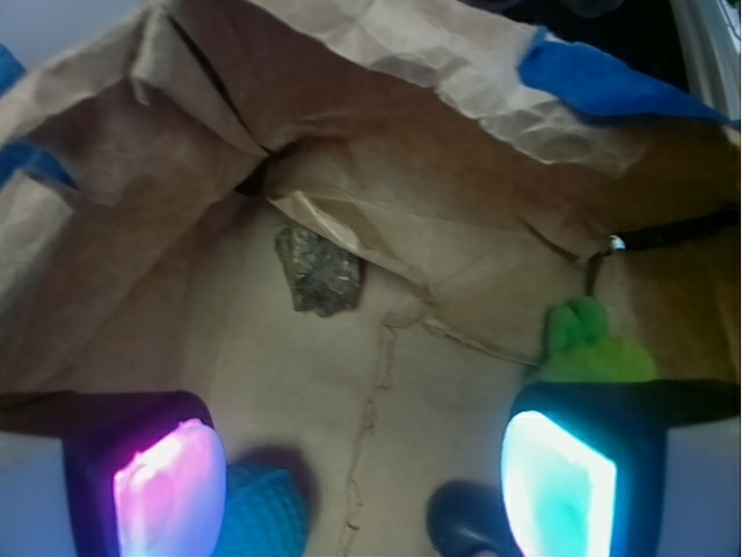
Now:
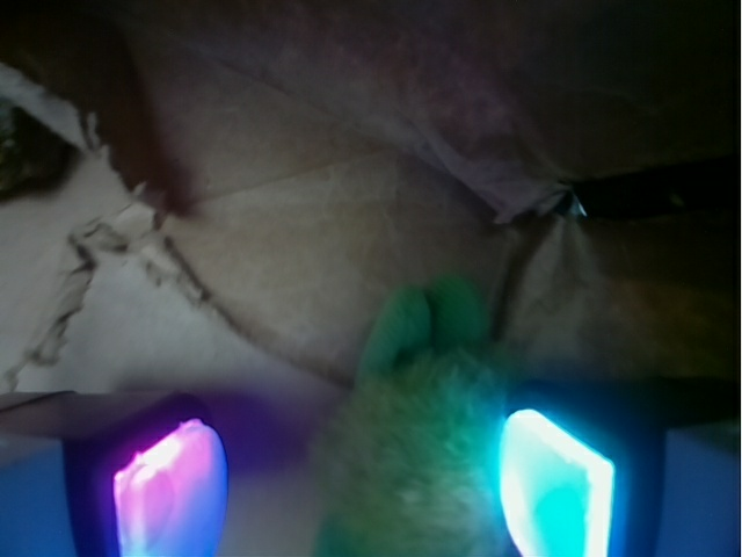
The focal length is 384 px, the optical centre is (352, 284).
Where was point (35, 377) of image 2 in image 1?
[383, 399]
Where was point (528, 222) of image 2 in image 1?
[591, 257]
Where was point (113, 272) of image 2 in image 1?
[406, 336]
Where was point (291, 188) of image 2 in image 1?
[472, 271]
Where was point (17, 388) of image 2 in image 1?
[375, 406]
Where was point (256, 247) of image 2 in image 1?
[468, 306]
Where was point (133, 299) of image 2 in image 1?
[419, 348]
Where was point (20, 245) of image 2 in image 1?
[350, 336]
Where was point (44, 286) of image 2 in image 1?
[372, 353]
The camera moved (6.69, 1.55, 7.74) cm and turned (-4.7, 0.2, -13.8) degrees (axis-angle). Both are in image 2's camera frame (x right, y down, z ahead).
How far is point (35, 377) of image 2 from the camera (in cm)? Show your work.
Same point in image 1: (383, 399)
Lens distortion: too large to triangulate
Depth ≈ 7.4 cm
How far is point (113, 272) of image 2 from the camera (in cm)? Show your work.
Same point in image 1: (406, 336)
Lens distortion: too large to triangulate
Depth ≈ 7.9 cm
